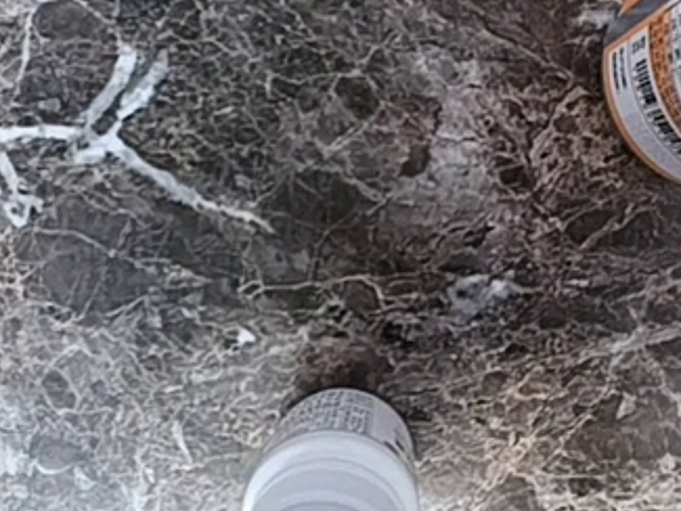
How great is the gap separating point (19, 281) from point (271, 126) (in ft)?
0.25

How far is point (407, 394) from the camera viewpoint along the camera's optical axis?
16.7cm

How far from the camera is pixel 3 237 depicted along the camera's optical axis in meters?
0.17

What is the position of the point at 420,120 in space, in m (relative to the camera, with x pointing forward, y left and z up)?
(0.163, -0.018, 0.031)

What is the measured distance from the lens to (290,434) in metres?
0.14

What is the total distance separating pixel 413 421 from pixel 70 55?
0.12m

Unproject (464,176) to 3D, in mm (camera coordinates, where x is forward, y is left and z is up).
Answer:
(163, -28, 18)

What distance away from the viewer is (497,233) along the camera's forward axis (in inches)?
6.43

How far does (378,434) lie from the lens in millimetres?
136

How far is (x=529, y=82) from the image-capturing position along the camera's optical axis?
161mm

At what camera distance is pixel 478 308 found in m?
0.17

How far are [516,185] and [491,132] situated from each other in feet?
0.04

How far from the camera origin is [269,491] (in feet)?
0.39

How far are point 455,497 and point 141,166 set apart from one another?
0.364 ft

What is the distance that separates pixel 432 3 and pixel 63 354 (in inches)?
4.95

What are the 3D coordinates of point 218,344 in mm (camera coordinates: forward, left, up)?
(169, 29, -21)

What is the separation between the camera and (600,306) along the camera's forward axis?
16.3 centimetres

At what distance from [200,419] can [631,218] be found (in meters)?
0.11
